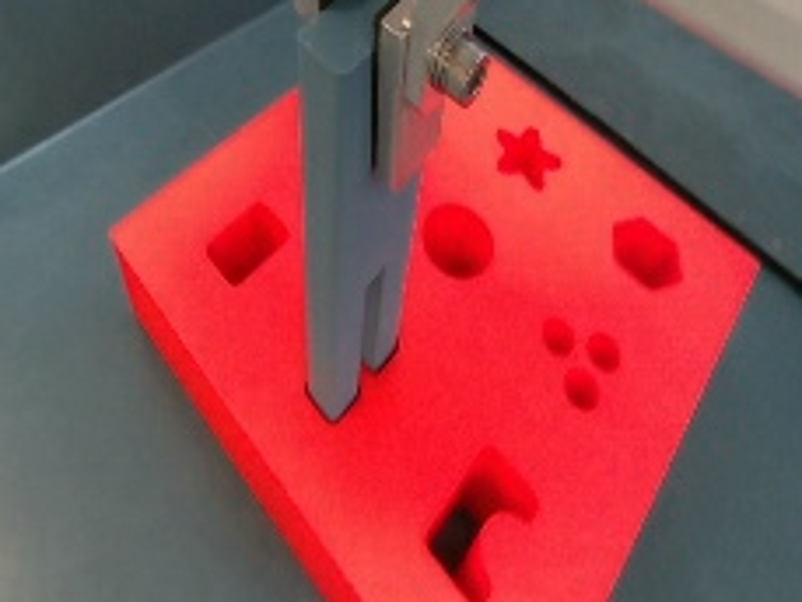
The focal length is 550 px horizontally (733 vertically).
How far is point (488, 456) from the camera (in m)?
0.218
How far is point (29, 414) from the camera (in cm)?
26.1
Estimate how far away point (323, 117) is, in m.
0.130
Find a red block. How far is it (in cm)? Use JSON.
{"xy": [492, 369], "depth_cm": 23.2}
